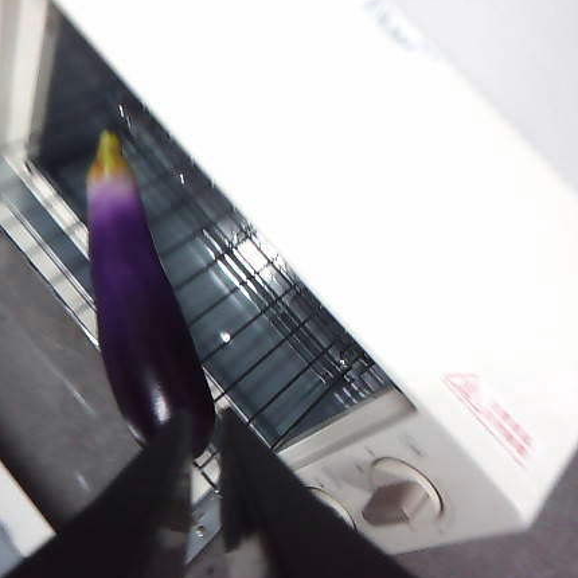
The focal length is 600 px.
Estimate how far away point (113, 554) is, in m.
0.071
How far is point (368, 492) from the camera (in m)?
0.310
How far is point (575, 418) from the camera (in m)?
0.280
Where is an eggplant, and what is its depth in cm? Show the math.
Location: (152, 362)
Opposite edges: (97, 311), (169, 286)
Size in pixels = √((169 − 97)² + (311 − 286)²) = 76 px
True size ≈ 4.1 cm
Distance = focal length × true size ÷ size in pixels = 600 × 4.1 ÷ 76 = 32.4 cm
